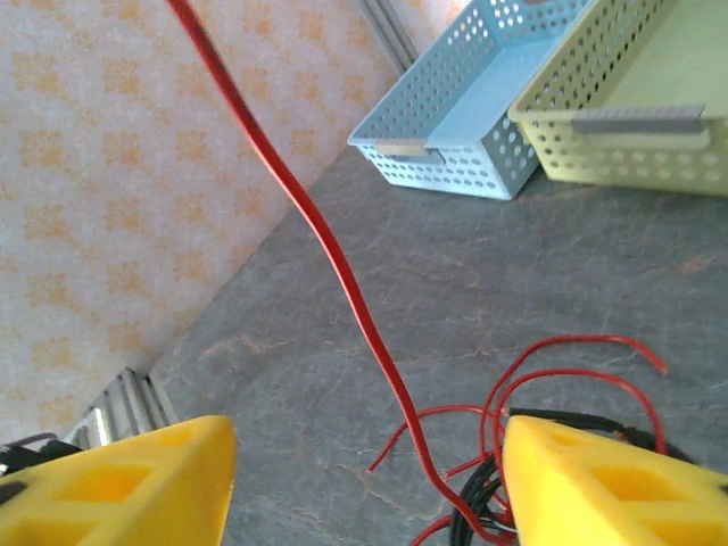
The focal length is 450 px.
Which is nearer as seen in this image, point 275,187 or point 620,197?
point 620,197

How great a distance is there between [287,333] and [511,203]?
10.84 inches

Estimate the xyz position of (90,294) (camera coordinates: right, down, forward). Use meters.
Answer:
(-0.402, 0.036, 0.638)

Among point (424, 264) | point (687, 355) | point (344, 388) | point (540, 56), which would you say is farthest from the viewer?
point (540, 56)

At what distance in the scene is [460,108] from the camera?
586 mm

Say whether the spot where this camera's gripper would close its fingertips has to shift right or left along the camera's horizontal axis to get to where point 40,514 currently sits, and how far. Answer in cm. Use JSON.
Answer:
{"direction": "left", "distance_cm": 4.3}

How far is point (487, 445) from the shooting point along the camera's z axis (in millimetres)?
292

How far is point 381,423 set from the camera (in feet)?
1.151

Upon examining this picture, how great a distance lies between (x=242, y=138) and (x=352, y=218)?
0.270 m

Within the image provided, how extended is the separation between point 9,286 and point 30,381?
0.142m

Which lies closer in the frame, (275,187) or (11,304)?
(11,304)

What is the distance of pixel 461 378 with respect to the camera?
33.5cm

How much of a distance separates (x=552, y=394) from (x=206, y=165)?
23.56 inches

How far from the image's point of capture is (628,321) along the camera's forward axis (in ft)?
0.949

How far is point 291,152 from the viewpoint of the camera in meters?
0.765

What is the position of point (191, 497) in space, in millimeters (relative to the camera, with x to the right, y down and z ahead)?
(-29, 38, 73)

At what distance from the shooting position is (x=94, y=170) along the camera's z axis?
607 millimetres

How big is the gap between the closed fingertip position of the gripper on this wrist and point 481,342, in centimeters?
26.7

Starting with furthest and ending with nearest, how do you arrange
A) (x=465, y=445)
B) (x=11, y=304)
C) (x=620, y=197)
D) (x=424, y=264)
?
(x=11, y=304) → (x=424, y=264) → (x=620, y=197) → (x=465, y=445)

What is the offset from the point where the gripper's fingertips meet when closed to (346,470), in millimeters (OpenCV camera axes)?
(-18, 120, 248)

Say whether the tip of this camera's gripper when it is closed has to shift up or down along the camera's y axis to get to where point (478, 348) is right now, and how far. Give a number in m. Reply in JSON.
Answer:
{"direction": "down", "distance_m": 0.026}

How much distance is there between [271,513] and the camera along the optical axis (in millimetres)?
356

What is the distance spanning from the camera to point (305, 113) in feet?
2.501

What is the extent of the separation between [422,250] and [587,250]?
16.0 centimetres

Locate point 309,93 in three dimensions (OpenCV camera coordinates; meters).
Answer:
(-0.100, -0.300, 0.758)

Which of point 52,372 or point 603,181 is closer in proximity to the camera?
point 603,181

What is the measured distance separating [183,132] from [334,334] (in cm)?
41.8
